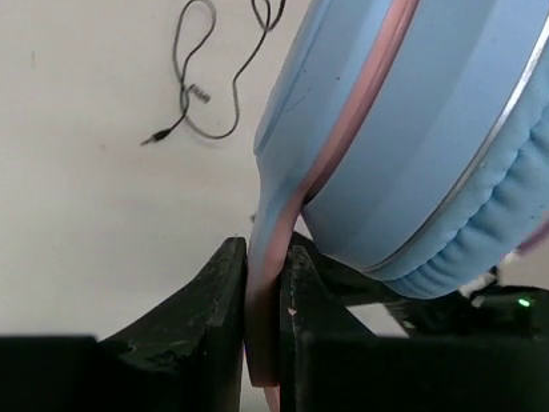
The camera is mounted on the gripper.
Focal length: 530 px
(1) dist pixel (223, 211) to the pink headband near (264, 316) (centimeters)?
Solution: 47.1 cm
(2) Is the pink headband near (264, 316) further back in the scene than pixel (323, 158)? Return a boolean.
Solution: true
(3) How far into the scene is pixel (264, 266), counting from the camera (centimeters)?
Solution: 11.6 cm
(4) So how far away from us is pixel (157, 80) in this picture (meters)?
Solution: 0.560 m
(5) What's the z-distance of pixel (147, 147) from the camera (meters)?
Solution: 0.543 m
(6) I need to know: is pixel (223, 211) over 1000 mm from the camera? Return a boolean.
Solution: false
